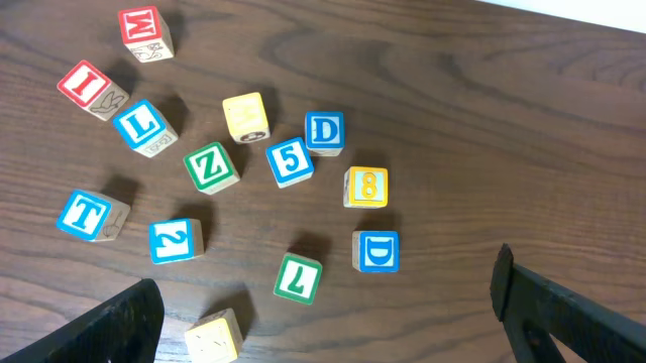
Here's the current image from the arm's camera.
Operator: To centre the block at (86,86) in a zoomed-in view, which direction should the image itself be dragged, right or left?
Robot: right
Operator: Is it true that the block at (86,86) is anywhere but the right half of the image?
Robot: yes
